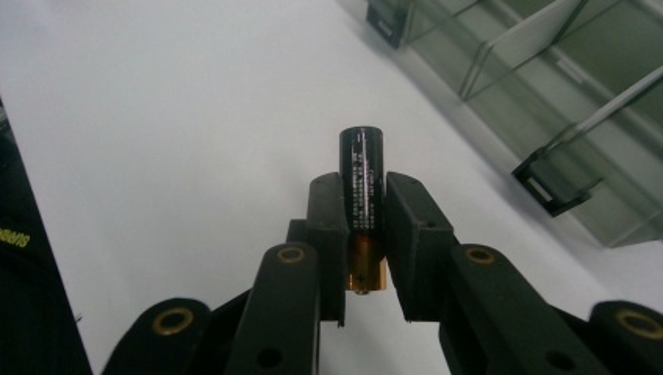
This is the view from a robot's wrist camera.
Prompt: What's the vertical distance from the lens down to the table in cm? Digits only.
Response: 16.0

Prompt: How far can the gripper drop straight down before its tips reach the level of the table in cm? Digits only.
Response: 5.2

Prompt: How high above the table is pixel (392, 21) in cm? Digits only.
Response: 2.0

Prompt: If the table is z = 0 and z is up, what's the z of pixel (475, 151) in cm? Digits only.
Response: 0.0

